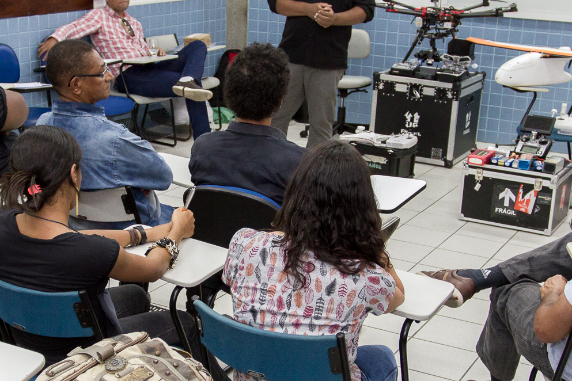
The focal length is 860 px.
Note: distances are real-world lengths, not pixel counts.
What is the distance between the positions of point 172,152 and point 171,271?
420 centimetres

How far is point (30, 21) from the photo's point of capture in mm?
6166

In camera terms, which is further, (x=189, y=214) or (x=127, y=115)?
(x=127, y=115)

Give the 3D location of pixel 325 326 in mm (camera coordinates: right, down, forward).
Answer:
(96, 335, 2109)

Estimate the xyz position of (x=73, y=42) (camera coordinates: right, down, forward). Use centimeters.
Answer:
(-81, -56, 326)

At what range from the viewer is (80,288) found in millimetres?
2348

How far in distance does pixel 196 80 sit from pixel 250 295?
14.9 feet

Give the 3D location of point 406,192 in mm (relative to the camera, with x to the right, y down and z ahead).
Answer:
(426, 9, 3088)

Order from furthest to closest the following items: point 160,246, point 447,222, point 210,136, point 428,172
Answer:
point 428,172 > point 447,222 > point 210,136 > point 160,246

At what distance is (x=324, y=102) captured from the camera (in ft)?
19.9

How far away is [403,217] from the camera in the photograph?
17.6 feet

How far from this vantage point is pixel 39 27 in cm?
625

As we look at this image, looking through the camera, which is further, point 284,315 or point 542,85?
point 542,85

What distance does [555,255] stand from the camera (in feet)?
10.1

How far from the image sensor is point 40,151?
2.30m

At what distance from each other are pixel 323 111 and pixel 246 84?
3025 mm

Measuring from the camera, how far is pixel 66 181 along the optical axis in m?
2.34

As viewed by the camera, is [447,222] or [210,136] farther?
[447,222]

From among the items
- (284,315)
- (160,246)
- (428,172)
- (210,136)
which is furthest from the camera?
(428,172)

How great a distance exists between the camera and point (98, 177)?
3079mm

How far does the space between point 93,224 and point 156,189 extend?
0.27 meters

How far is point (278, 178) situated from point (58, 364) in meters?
1.52

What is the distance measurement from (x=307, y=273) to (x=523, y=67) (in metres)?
2.50
